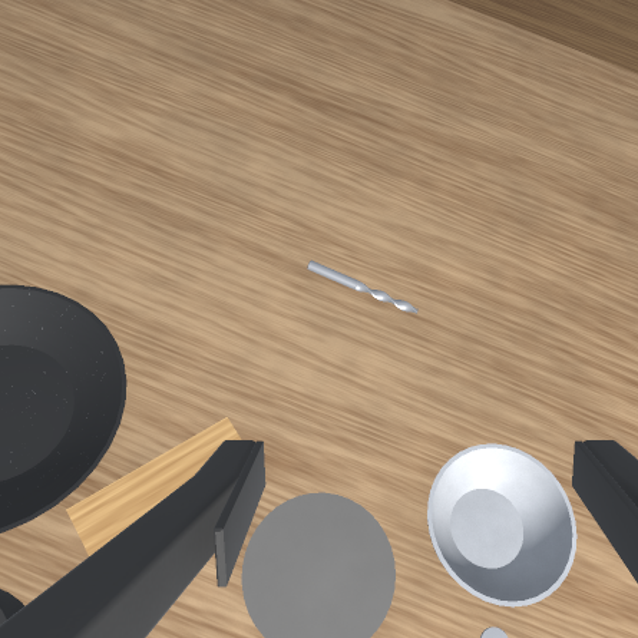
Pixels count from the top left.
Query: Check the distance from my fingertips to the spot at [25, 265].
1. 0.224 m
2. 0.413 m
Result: 2
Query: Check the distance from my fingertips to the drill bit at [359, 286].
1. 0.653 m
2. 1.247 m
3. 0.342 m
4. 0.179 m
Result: 3
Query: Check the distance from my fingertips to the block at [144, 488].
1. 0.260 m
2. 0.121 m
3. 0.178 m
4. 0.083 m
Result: 1
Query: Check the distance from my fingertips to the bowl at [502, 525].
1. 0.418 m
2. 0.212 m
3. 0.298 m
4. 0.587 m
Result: 3
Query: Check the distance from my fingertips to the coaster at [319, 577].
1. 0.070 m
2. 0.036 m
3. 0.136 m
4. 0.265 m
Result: 4
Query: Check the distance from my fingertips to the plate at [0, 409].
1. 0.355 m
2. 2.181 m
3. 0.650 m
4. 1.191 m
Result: 1
